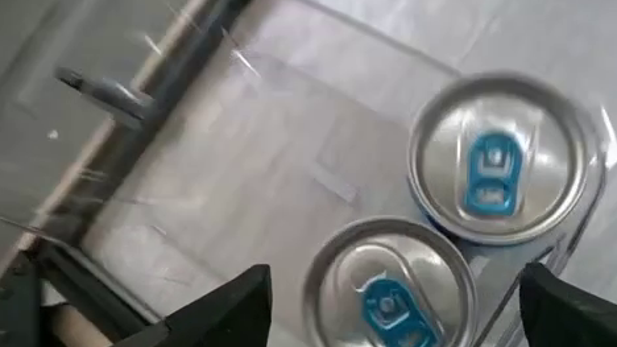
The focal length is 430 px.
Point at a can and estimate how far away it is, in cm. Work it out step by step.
Location: (389, 293)
Edges: (303, 306), (475, 306)
Span in the image = 475 - 303 = 172 px
Actual span: about 5.3 cm
Depth = focal length * actual span / span in the image = 430 * 5.3 / 172 = 13.2 cm
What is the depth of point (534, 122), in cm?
13.3
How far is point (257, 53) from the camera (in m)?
0.310
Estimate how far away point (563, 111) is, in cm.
13.2
